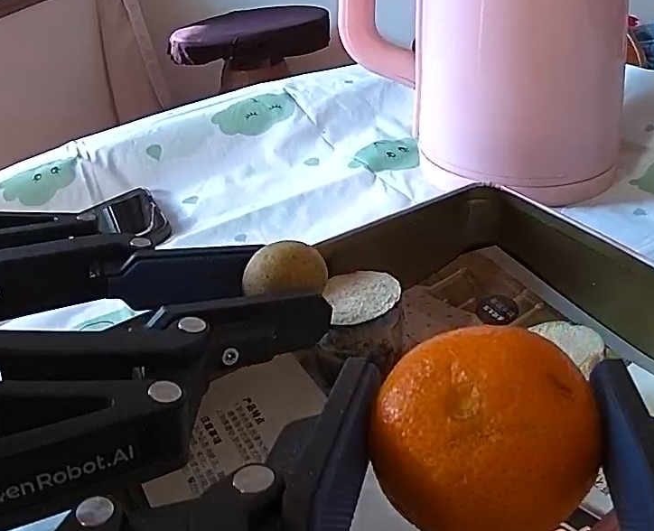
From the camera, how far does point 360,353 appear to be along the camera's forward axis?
194mm

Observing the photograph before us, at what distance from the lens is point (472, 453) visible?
3.51 inches

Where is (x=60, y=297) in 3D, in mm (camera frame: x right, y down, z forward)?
(-84, 11, 158)

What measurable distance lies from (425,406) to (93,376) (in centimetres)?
7.3

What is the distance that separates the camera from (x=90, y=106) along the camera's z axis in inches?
77.67

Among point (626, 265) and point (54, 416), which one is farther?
point (626, 265)

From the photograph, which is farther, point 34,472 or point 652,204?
point 652,204

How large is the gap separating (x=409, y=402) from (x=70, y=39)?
212.8 centimetres

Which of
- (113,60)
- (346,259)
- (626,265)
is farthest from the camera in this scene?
(113,60)

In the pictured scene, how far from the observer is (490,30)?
0.914ft

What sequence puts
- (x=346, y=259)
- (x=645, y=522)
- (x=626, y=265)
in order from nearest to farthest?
(x=645, y=522)
(x=626, y=265)
(x=346, y=259)

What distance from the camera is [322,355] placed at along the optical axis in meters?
0.221

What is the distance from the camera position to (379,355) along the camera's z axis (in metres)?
0.194

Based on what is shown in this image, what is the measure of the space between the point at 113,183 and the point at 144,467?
12.19 inches

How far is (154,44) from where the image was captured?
2.308 metres

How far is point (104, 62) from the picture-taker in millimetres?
2002

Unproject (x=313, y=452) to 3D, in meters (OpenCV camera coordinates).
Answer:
(-0.003, 0.031, 0.091)

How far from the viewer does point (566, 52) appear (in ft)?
0.877

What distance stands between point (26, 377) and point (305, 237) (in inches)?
8.49

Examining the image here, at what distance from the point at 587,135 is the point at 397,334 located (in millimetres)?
187

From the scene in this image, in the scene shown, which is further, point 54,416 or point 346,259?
point 346,259

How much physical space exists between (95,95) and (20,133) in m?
0.440

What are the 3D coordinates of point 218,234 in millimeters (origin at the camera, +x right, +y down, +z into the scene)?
(-64, -17, 321)
